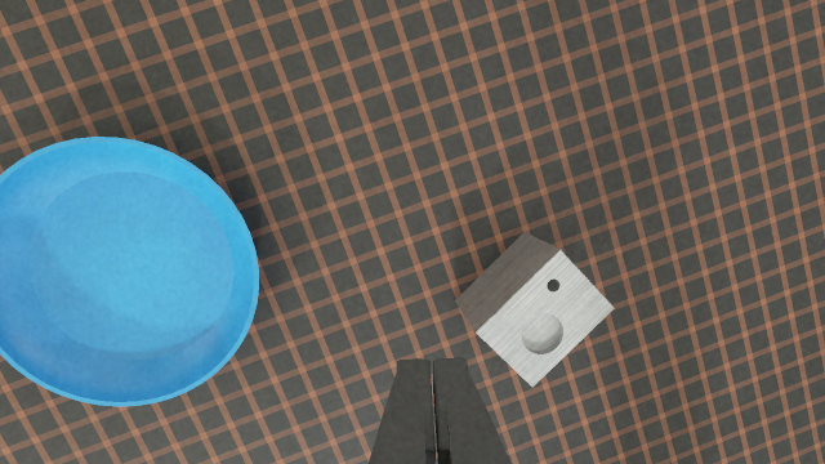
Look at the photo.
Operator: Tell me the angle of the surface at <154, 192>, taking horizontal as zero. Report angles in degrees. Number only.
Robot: 0
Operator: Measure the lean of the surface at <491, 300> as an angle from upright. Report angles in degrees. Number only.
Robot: 0
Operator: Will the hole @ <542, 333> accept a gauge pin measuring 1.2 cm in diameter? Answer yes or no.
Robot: yes
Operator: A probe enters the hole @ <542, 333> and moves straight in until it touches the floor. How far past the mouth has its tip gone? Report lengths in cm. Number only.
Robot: 0.5
